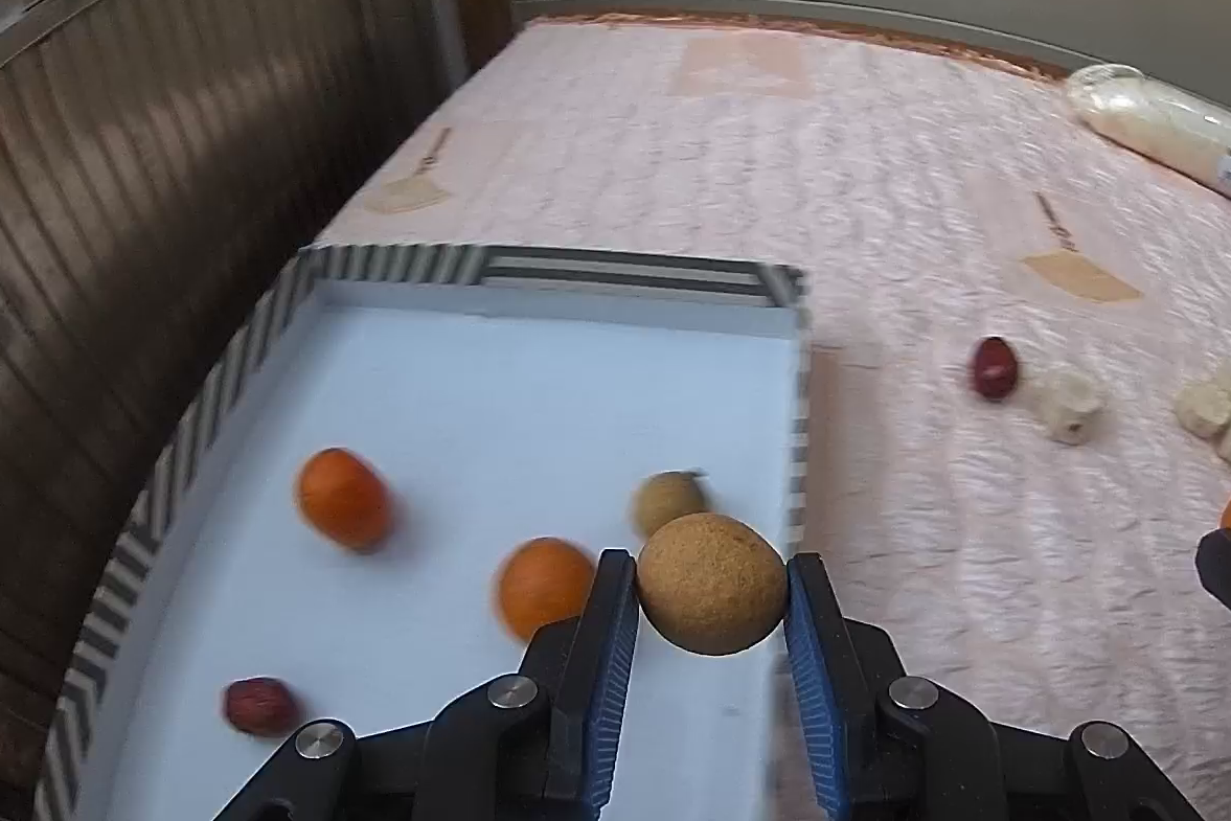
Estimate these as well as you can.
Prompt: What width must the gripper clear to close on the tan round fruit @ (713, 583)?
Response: 1.0 in

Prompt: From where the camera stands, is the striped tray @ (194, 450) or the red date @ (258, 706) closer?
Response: the red date

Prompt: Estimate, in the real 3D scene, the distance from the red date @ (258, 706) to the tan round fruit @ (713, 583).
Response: 6.0 in

